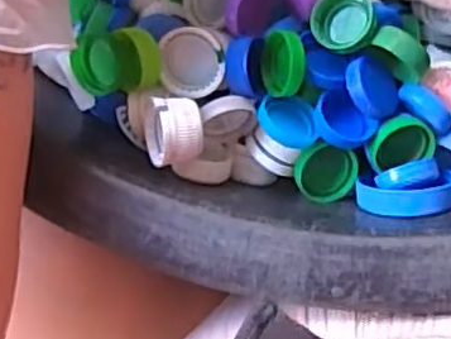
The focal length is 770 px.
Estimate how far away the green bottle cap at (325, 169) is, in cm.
38.5
